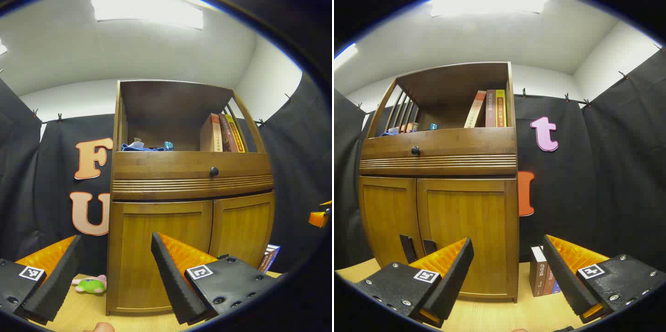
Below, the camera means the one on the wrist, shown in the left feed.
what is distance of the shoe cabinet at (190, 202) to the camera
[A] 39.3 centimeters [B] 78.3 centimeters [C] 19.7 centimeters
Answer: [A] 39.3 centimeters
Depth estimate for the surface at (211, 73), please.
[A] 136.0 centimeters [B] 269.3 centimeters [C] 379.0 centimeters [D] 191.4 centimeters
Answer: [D] 191.4 centimeters
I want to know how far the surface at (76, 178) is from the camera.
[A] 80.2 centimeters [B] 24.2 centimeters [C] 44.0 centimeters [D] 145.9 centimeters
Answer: [A] 80.2 centimeters
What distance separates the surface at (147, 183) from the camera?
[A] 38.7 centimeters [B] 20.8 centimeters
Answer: [A] 38.7 centimeters
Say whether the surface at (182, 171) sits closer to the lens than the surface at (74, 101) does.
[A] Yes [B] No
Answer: [A] Yes
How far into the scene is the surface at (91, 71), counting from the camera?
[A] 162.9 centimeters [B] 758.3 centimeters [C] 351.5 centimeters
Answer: [A] 162.9 centimeters
